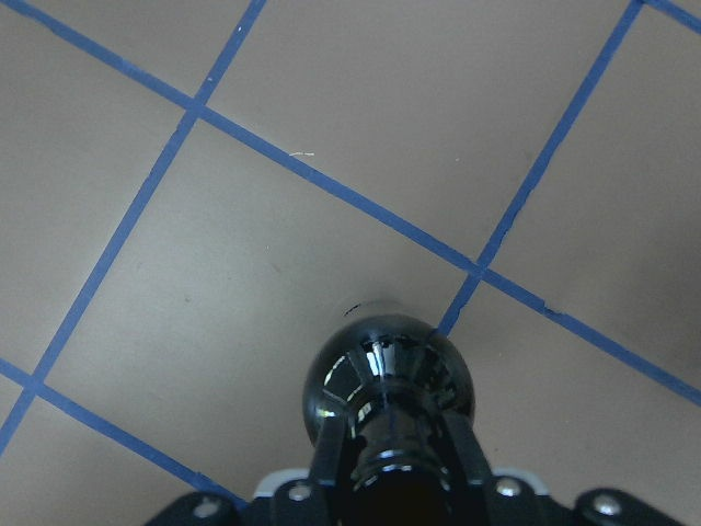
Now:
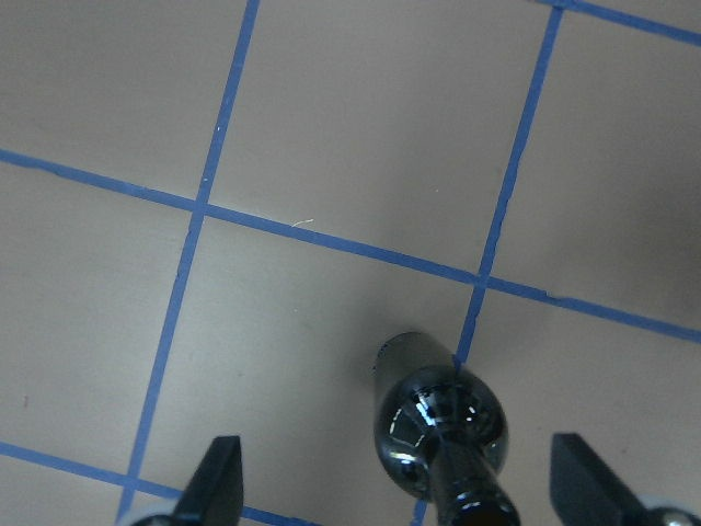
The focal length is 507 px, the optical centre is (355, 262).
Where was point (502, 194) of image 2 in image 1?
[525, 183]
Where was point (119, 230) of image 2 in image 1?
[102, 108]
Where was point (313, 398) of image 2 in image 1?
[260, 348]
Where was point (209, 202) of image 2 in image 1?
[207, 104]
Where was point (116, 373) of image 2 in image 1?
[53, 261]
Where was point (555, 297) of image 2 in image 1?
[553, 310]
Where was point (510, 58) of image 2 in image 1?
[573, 40]
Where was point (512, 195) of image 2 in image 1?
[535, 187]
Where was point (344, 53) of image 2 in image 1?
out of view
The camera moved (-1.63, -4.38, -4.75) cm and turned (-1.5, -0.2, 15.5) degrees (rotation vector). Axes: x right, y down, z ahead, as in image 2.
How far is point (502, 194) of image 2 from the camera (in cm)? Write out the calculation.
Match in image 1: (525, 183)
Lens distortion: small
Corrected for the turn = (525, 183) rotated by (1.5, 0.2, -15.5) degrees = (499, 126)
Disparity in y = 126 - 194 = -68 px
Pixels from centre = 126 - 262 = -136 px
Depth = (focal length * move down - pixels from centre * move ahead) / disparity = (507 * (-4.38) - (-136) * (-4.75)) / (-68) = (-2220.66 - 646) / (-68) = -2866.66 / (-68) = 42.2 cm
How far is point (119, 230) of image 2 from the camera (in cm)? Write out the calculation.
Match in image 1: (102, 108)
Lens distortion: small
Corrected for the turn = (102, 108) rotated by (1.5, 0.2, -15.5) degrees = (69, 167)
Disparity in y = 167 - 230 = -63 px
Pixels from centre = 167 - 262 = -95 px
Depth = (focal length * move down - pixels from centre * move ahead) / disparity = (507 * (-4.38) - (-95) * (-4.75)) / (-63) = (-2220.66 - 451.25) / (-63) = -2671.91 / (-63) = 42.4 cm
